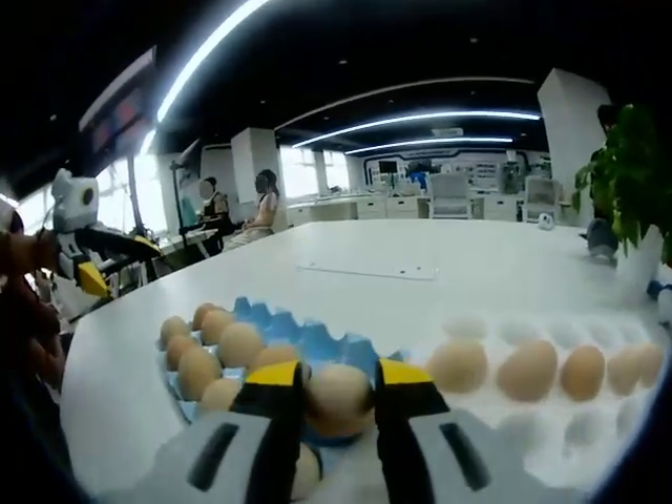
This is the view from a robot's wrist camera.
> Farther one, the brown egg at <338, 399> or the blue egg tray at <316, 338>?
the blue egg tray
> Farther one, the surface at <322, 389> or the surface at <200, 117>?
the surface at <200, 117>
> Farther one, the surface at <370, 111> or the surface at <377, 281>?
the surface at <370, 111>
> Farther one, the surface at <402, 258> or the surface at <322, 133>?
the surface at <322, 133>
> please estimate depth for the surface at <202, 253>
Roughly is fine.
1881 mm
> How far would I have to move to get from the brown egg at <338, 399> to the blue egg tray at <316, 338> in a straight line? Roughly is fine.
106 mm
